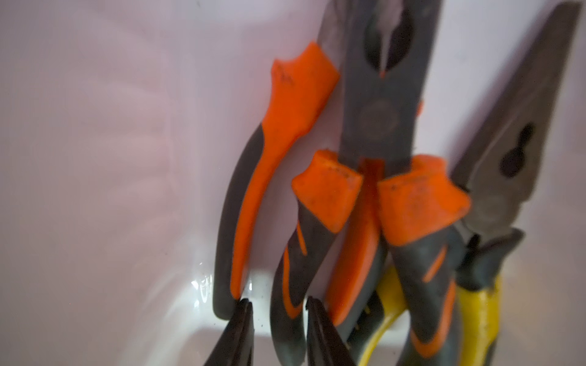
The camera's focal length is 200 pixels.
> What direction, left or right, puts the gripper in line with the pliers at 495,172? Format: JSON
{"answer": "right"}
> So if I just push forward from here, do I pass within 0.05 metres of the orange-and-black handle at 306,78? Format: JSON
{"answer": false}
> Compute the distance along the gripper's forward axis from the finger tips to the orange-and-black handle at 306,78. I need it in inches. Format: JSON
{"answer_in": 0.2}
